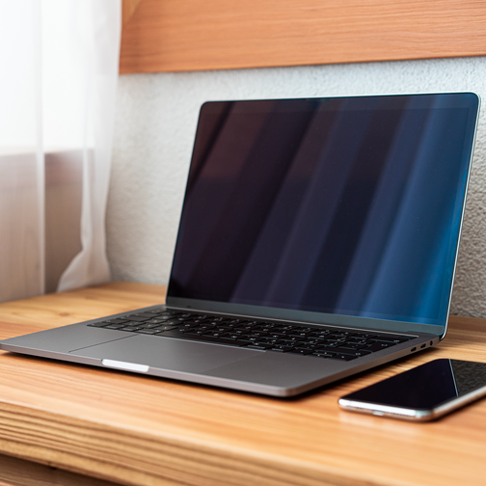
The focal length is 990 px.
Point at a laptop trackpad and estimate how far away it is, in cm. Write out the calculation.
Location: (167, 354)
Edges: (70, 352), (257, 354)
Size in the image = sqrt((257 - 70)^2 + (354 - 352)^2) = 187 px
Physical size: about 14.5 cm
Distance from the camera = focal length * physical size / size in the image = 990 * 14.5 / 187 = 76.8 cm
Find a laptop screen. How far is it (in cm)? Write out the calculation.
Location: (327, 203)
Edges: (179, 227), (466, 183)
Size in the image = sqrt((466 - 179)^2 + (227 - 183)^2) = 290 px
Physical size: about 26.5 cm
Distance from the camera = focal length * physical size / size in the image = 990 * 26.5 / 290 = 90.5 cm
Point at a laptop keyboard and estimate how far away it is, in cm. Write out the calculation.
Location: (256, 333)
Edges: (88, 324), (409, 338)
Size in the image = sqrt((409 - 88)^2 + (338 - 324)^2) = 321 px
Physical size: about 26.8 cm
Distance from the camera = focal length * physical size / size in the image = 990 * 26.8 / 321 = 82.7 cm
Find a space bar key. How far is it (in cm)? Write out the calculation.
Location: (202, 338)
Edges: (157, 335), (247, 343)
Size in the image = sqrt((247 - 157)^2 + (343 - 335)^2) = 90 px
Physical size: about 7.4 cm
Distance from the camera = focal length * physical size / size in the image = 990 * 7.4 / 90 = 81.4 cm
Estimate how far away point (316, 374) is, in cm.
70.4
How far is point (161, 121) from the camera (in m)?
1.143
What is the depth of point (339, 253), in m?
0.885
